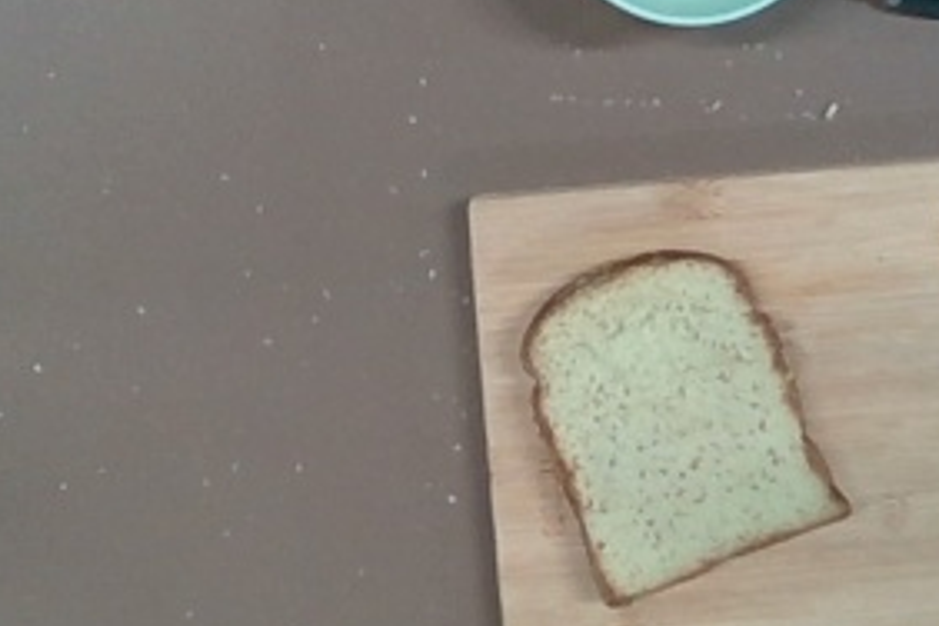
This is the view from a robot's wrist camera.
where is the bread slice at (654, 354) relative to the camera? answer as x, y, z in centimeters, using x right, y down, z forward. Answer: 8.6, 4.3, 54.4
